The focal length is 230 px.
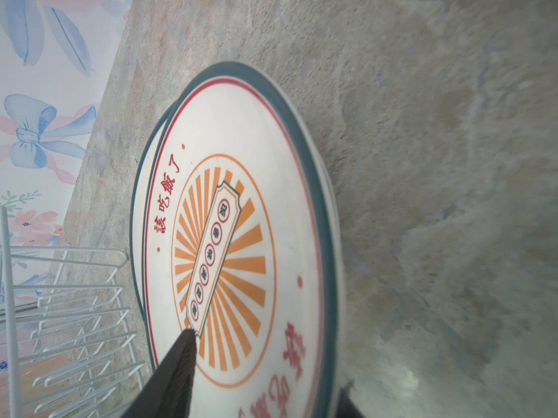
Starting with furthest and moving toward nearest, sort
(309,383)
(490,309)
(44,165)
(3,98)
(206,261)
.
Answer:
1. (44,165)
2. (3,98)
3. (206,261)
4. (490,309)
5. (309,383)

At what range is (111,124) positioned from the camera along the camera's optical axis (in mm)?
302

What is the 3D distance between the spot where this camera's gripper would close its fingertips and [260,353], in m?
0.026

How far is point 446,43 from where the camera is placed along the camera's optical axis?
10.6cm

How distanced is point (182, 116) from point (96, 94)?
33.4cm

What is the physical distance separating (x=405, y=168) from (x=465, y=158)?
19 millimetres

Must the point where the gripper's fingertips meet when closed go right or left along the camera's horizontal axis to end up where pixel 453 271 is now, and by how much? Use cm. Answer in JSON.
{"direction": "right", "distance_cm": 8.4}

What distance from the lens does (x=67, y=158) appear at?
396mm

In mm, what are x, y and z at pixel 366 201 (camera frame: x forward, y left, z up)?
(122, -41, 3)

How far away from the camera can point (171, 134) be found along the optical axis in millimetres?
158

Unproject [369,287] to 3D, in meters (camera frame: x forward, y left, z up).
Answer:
(0.121, -0.042, -0.035)

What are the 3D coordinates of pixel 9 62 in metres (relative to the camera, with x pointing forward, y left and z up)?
(0.263, 0.362, 0.187)

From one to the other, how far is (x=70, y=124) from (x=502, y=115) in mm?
524

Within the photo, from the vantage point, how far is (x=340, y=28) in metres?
0.129

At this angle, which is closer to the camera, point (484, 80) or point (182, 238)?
point (484, 80)

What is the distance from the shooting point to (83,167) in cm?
37.2

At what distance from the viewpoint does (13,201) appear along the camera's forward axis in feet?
1.297

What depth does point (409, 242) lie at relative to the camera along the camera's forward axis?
113 millimetres

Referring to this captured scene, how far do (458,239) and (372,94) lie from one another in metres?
0.070

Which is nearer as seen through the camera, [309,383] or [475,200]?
[309,383]

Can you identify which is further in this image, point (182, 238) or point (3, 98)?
point (3, 98)

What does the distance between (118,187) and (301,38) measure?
0.920 feet

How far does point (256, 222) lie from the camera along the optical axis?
11.9 cm

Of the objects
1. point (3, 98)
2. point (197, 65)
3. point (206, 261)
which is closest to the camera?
point (206, 261)

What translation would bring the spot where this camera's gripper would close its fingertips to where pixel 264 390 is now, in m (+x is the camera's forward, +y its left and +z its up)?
(0.015, -0.009, -0.028)

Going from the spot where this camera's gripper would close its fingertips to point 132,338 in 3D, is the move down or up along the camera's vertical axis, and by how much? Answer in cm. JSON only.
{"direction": "down", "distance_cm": 9.6}

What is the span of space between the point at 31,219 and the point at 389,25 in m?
0.698
